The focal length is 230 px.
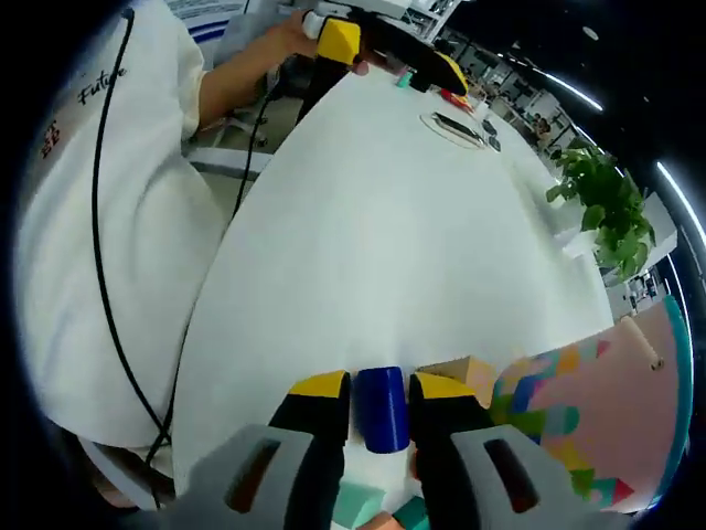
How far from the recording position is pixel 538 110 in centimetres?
362.0

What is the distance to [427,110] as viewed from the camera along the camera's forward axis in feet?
1.635

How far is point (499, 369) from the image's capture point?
0.210m

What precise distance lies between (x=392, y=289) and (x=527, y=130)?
657.1 centimetres

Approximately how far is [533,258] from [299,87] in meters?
2.416

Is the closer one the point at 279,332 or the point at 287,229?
the point at 279,332

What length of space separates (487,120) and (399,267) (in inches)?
36.56

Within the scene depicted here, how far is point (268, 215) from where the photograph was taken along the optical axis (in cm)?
19.0

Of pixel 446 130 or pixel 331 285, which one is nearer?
pixel 331 285

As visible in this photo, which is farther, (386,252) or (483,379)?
(386,252)

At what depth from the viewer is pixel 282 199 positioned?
0.669ft

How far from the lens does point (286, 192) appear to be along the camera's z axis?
0.685ft

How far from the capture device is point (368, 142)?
0.304 m

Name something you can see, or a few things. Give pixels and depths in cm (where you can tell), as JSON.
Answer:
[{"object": "tan cube", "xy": [457, 374]}, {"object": "cylinder", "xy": [383, 406], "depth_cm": 12.7}]

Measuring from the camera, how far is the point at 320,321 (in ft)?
0.549

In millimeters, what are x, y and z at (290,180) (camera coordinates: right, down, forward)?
(-85, -92, 218)

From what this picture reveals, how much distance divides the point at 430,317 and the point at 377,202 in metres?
0.134

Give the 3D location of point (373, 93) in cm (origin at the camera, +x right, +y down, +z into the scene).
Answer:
(0.3, -41.5, 43.0)
